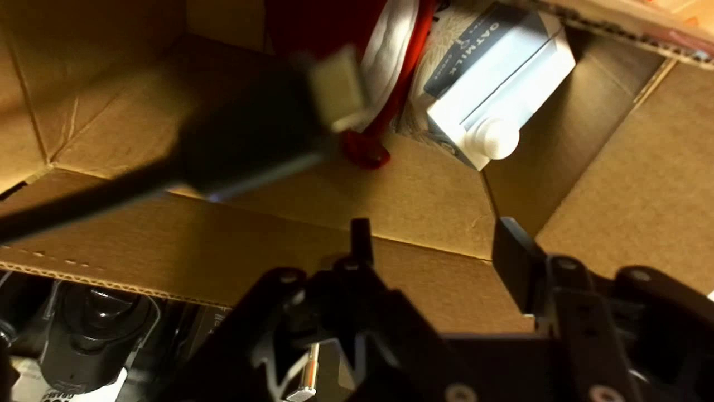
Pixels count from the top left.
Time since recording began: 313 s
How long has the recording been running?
It has been running for 313 seconds.
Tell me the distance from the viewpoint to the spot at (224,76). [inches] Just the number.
14.9
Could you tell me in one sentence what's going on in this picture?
A robot gripper is over an open cardboard box holding a carton and a red item, with a blurry dark cable-like object close to the camera.
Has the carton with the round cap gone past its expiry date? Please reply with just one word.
Unknown
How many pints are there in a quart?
Two pints
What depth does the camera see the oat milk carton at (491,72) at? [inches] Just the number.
9.7
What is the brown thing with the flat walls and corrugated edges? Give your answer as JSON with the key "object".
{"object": "cardboard box"}
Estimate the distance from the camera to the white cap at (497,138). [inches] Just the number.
9.9
